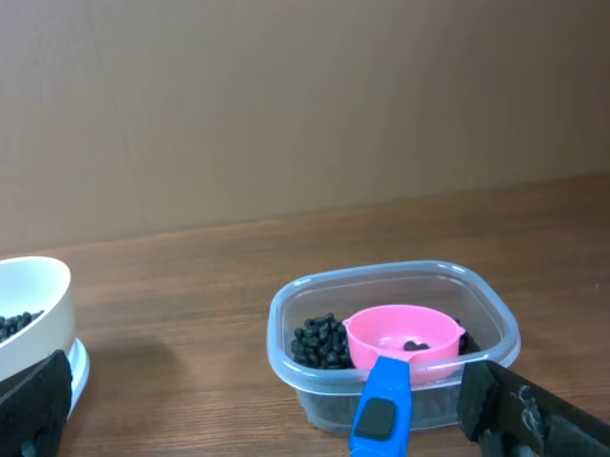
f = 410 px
(1) The white bowl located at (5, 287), relative to the gripper: left side or right side?
Solution: Left.
(2) For the next grasp on the pink scoop, shift left or shift right?
Solution: Right.
(3) What is the forward (approach-axis) distance from the jaw tips to the white bowl?
Solution: 25.5 cm.
